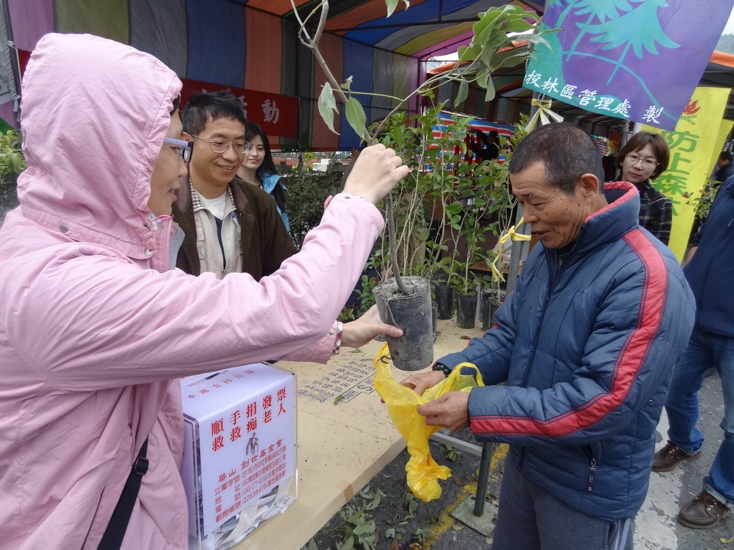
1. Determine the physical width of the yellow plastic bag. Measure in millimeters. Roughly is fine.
Looks like 165mm.
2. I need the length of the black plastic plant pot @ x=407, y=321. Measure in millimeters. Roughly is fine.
I make the black plastic plant pot @ x=407, y=321 about 161mm.
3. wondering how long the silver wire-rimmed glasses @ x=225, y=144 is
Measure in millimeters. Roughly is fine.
It comes to about 132mm.
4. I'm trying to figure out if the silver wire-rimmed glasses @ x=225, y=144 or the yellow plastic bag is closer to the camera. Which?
The nearer one is the yellow plastic bag.
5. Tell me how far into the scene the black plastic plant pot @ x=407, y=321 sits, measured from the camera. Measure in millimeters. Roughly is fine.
It's about 904mm away.
